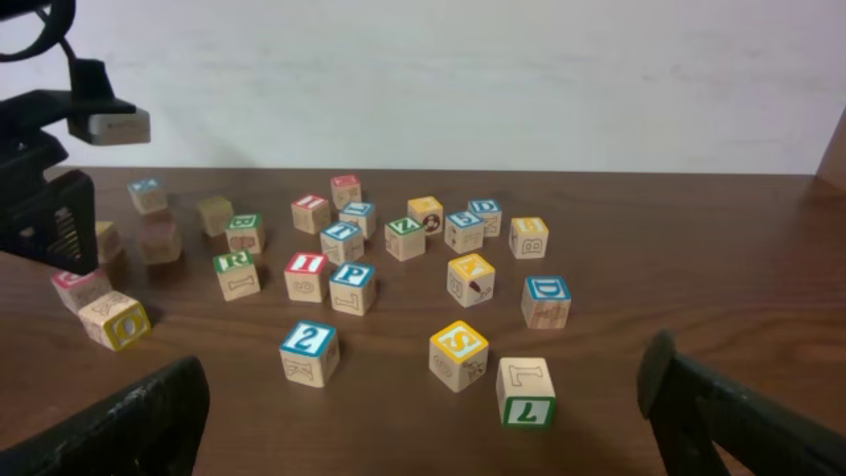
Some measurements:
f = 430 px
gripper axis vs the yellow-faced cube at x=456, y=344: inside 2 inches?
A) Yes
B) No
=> B
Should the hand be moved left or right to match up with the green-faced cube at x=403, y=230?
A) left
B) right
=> A
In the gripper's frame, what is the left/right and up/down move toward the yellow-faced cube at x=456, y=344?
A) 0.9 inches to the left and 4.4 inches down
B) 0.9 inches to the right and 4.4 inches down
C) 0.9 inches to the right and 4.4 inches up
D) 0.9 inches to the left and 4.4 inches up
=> B
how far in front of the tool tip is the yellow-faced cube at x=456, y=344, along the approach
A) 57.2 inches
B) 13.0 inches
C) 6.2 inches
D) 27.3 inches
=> C
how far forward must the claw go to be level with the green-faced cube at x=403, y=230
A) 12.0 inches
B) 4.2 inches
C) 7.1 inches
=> A
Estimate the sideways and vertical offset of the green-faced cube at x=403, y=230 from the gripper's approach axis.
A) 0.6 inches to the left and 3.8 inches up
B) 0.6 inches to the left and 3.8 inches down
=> B
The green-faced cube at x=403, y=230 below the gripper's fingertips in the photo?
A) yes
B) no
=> B
